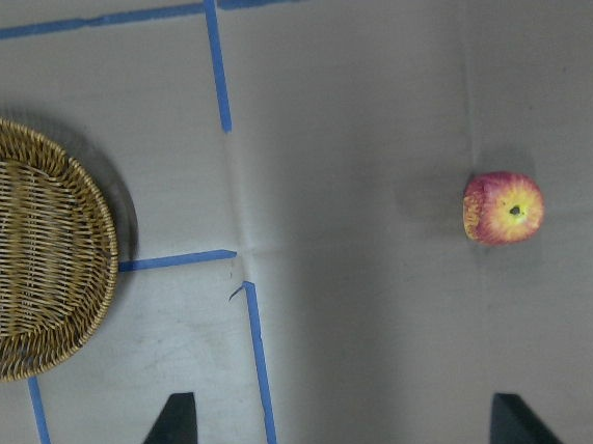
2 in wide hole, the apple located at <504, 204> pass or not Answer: nope
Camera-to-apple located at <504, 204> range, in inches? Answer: 16.5 in
